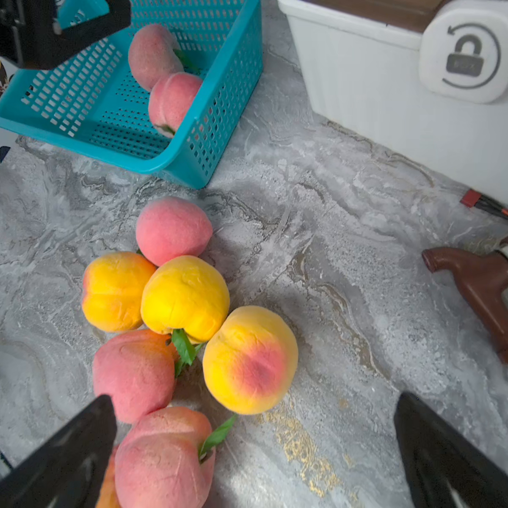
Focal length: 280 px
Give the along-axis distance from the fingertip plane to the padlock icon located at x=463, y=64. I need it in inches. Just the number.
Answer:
4.9
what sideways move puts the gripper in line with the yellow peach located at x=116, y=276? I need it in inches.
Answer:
left by 5.6
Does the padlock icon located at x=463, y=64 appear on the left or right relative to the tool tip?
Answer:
right
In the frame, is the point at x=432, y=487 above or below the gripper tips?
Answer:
Below
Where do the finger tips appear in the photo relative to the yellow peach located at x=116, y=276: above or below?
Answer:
Below
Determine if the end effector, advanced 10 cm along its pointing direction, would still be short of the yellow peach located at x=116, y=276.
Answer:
Yes
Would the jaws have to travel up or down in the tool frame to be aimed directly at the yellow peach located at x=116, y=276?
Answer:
down
